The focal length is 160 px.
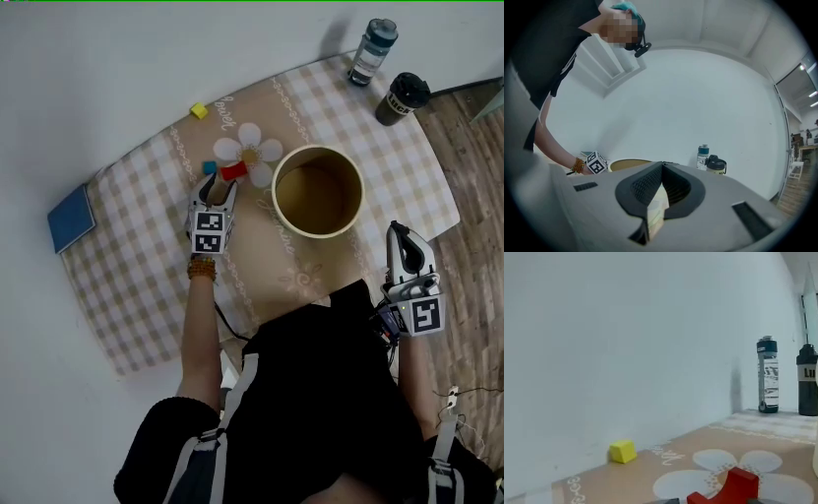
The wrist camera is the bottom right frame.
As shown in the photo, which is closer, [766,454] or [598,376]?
[766,454]

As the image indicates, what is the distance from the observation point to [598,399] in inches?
10.83

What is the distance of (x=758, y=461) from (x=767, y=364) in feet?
1.219

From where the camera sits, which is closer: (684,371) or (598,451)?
(598,451)

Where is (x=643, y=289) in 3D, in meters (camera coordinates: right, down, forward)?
(-0.046, -0.188, 0.343)

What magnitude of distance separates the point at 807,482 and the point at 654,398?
0.299m

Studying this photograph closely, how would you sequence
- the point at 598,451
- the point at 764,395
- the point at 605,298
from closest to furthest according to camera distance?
the point at 598,451 → the point at 605,298 → the point at 764,395

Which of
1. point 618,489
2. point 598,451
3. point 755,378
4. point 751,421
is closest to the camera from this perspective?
point 618,489

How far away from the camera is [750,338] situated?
1.979 feet

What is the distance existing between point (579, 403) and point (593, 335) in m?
0.114

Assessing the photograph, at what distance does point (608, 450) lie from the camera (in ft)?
0.869

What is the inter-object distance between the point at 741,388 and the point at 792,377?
3.465 ft

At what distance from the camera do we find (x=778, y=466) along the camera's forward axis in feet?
0.444

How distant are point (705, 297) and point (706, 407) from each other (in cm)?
32.9

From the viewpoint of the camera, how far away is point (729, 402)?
1.561ft

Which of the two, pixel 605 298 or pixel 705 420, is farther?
pixel 705 420

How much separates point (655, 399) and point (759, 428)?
0.246 meters

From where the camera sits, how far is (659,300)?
0.365 metres

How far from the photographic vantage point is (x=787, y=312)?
114.4cm

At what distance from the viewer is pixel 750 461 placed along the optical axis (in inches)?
6.57

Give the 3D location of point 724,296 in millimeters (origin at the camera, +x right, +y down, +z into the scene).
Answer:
(200, -301, 515)

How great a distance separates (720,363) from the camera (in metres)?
0.468

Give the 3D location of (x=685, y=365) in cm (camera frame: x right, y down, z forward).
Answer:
(5.8, -3.3, 38.9)
